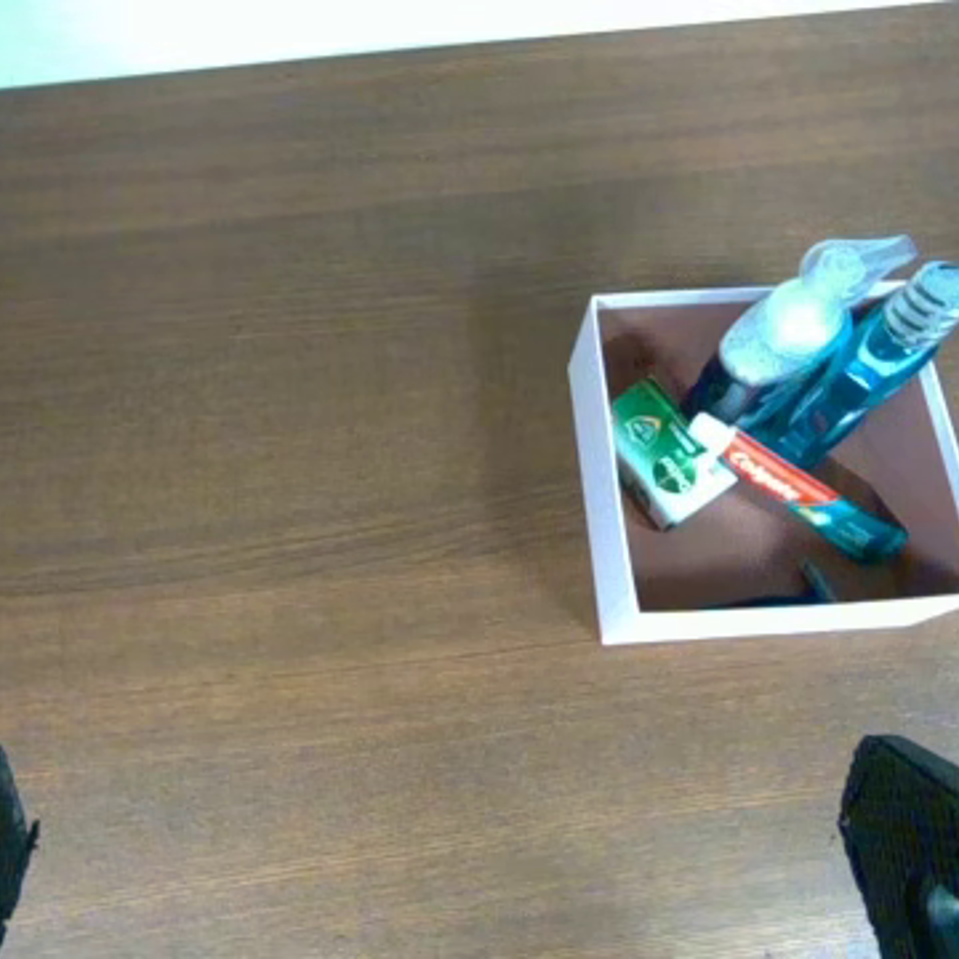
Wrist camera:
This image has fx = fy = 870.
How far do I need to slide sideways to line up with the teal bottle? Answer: right 22.8 cm
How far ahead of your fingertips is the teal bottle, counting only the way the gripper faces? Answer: about 35.0 cm
